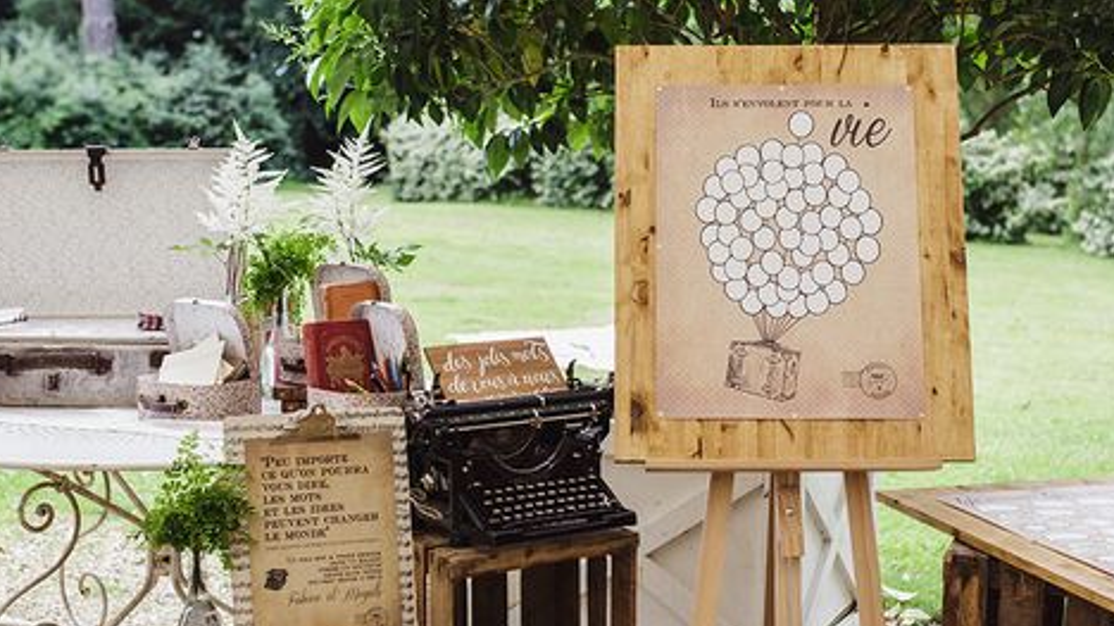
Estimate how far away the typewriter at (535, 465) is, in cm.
274.6
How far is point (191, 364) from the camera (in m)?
2.988
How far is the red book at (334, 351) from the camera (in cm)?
286.3
